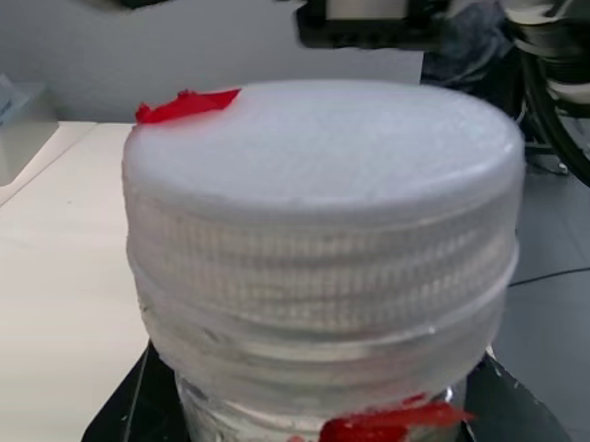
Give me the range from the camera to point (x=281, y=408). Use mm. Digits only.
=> 54
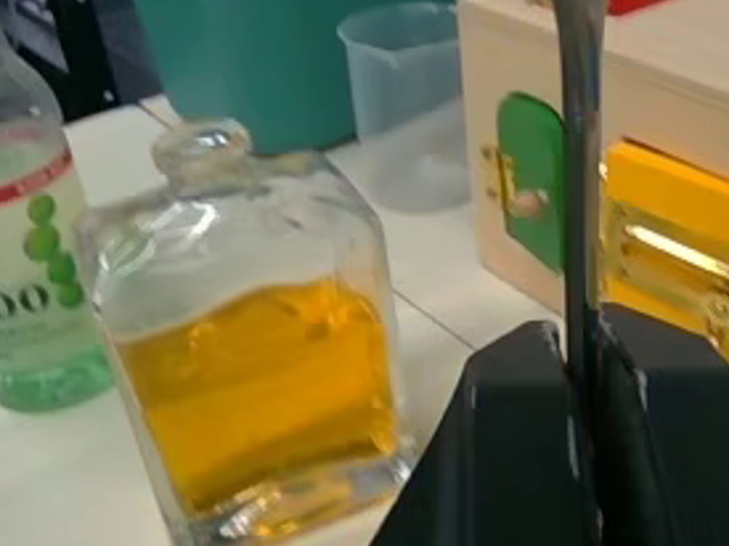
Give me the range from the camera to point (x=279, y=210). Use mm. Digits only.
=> 322
